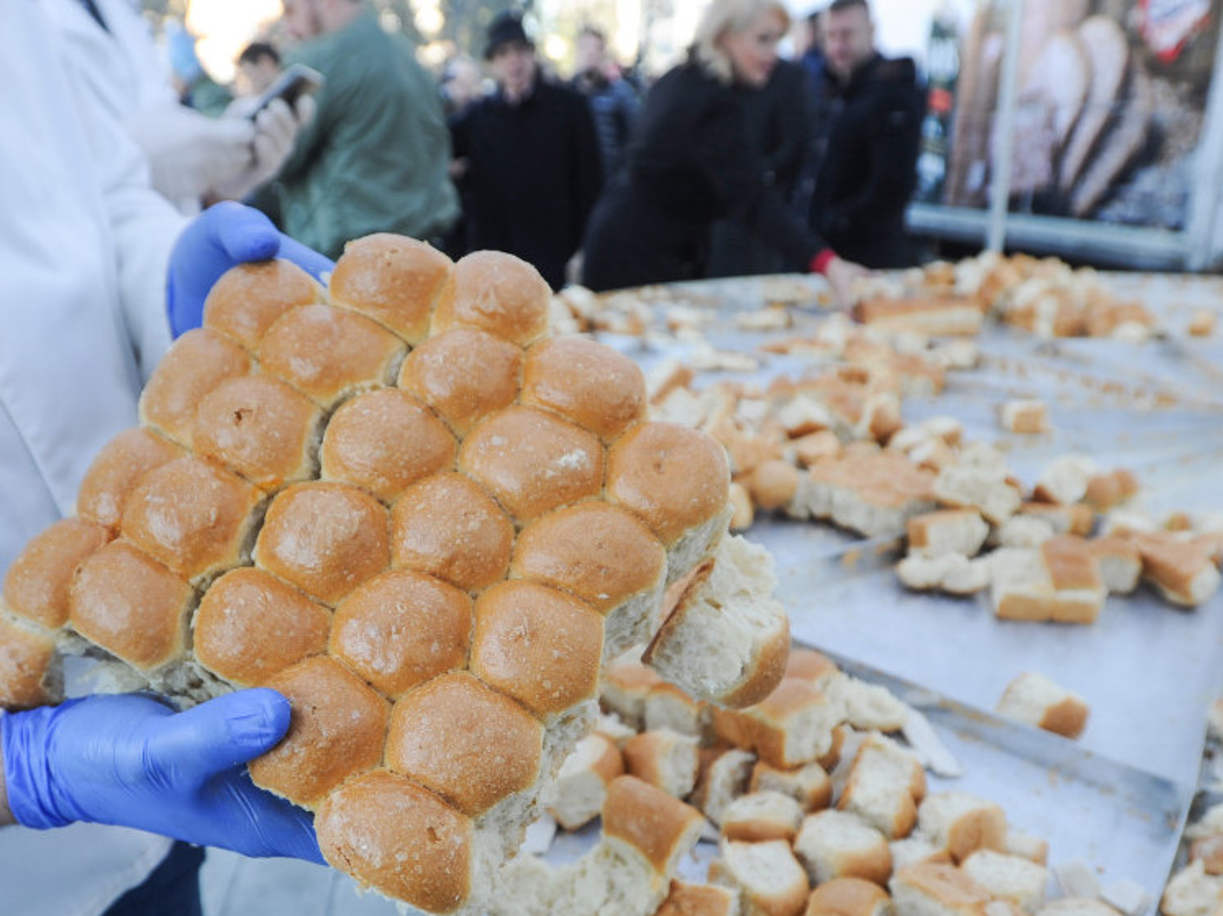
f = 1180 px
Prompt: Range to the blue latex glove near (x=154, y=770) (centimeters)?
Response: It's about 52 cm away.

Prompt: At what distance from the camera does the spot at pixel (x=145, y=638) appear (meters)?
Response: It's 0.52 m away.

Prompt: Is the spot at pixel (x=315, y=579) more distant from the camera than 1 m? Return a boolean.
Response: False

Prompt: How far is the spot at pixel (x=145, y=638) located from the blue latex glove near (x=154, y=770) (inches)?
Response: Somewhere around 2 in.

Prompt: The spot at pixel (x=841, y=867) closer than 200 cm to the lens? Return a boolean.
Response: True

